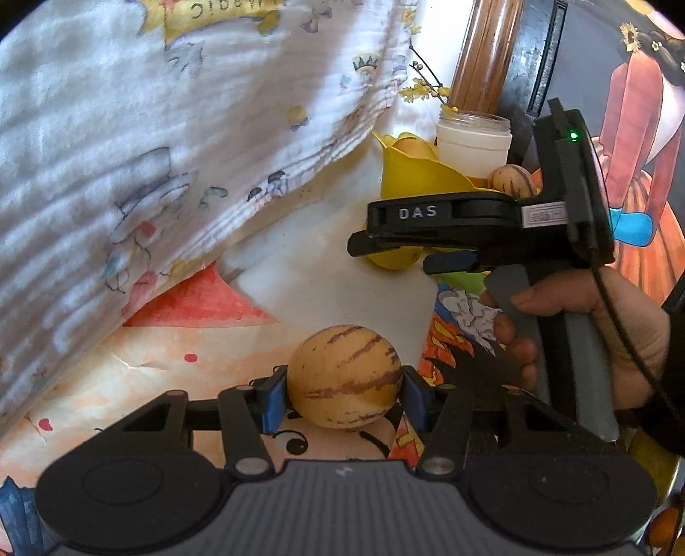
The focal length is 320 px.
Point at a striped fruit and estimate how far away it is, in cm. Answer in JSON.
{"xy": [343, 373], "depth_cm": 11.7}
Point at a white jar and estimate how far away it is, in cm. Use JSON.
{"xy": [474, 141], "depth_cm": 26.1}
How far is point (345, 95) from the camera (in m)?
0.199
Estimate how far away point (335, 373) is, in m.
0.117
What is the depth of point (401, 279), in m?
0.277
